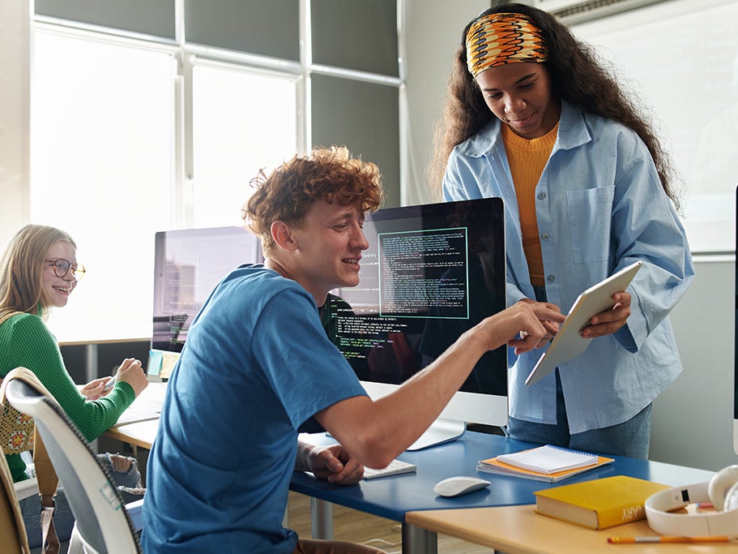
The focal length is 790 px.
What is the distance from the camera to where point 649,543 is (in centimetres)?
115

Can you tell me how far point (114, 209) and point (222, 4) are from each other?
1296 mm

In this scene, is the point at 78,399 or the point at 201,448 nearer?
the point at 201,448

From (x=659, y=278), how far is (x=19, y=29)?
10.4ft

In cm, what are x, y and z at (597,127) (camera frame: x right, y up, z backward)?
(54, 36, -188)

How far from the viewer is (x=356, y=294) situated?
1984mm

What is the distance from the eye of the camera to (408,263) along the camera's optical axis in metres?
1.88

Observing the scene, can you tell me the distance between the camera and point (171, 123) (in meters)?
4.32

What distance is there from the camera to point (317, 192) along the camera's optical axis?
4.86 ft

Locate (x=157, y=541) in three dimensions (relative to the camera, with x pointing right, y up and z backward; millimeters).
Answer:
(-347, -434, -1307)

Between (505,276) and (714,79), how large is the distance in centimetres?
259

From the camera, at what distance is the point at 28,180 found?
3.69m

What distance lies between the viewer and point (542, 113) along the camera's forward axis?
1.93m

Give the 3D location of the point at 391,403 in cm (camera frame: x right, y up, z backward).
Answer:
(3, -19, -121)

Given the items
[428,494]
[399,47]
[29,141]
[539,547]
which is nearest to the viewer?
[539,547]

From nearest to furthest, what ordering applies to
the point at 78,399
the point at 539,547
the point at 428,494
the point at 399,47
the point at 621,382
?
the point at 539,547
the point at 428,494
the point at 621,382
the point at 78,399
the point at 399,47

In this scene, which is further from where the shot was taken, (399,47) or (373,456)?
(399,47)

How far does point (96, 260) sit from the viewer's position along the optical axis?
4034 millimetres

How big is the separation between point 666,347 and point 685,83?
242 centimetres

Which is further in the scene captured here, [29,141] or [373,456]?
[29,141]

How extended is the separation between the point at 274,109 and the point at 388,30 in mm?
1015

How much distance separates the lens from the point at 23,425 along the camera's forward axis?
6.94 ft

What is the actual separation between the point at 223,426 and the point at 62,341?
252cm
